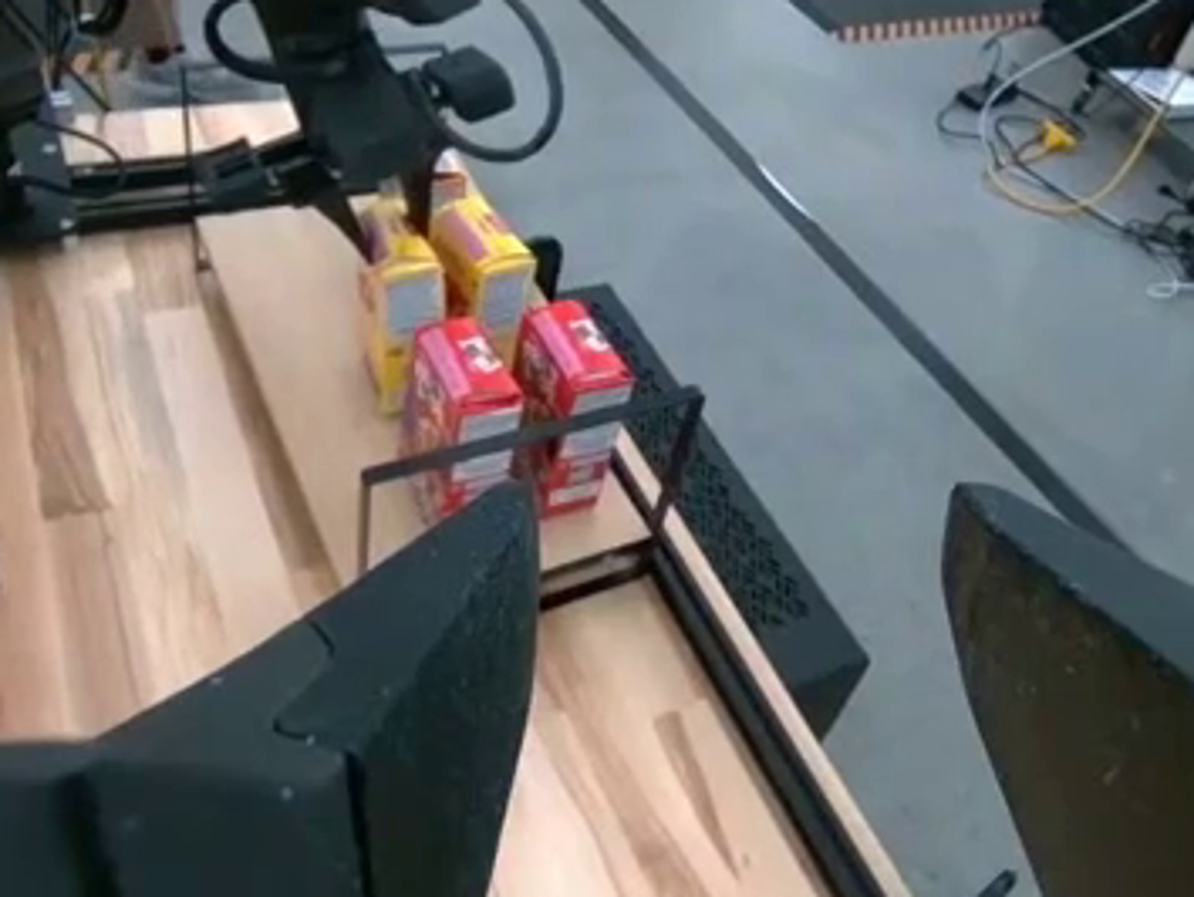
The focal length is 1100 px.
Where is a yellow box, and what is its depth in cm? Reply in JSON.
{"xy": [403, 274], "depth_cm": 67.5}
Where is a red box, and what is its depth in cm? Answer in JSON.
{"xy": [575, 375], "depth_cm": 64.7}
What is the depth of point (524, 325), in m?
0.682
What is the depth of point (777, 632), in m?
1.066
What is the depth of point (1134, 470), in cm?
224.8
